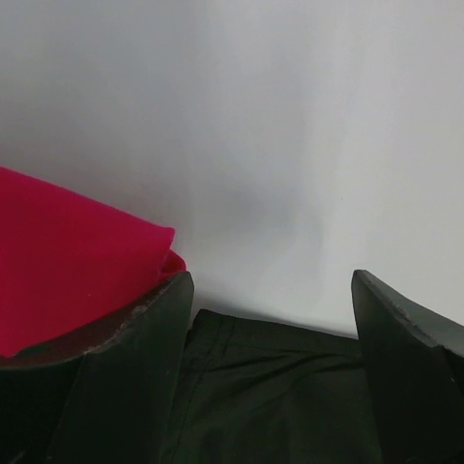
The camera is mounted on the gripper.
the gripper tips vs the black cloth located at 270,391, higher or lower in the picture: higher
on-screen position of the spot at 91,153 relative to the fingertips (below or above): above
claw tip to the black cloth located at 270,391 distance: 7.6 cm
